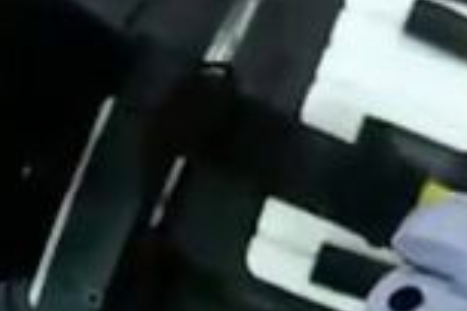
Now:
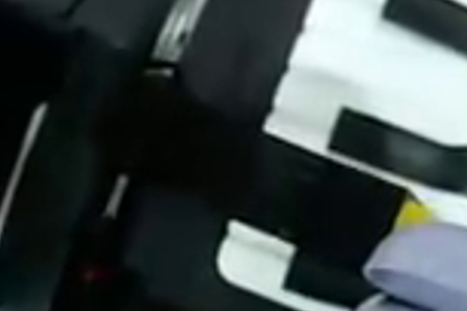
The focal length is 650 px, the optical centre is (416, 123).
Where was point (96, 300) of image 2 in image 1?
[149, 266]
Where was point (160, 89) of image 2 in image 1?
[214, 86]
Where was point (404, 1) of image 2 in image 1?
[423, 18]
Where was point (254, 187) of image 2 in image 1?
[295, 168]
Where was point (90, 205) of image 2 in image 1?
[150, 180]
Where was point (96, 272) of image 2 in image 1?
[151, 242]
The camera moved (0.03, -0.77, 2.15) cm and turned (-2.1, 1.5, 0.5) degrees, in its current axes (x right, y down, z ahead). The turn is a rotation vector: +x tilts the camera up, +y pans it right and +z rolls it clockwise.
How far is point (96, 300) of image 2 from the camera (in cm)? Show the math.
Same point in image 1: (149, 266)
Lens distortion: too large to triangulate
Depth by eye ≈ 12.2 cm
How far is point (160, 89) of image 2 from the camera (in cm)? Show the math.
Same point in image 1: (214, 86)
Lens distortion: too large to triangulate
Depth by eye ≈ 12.4 cm
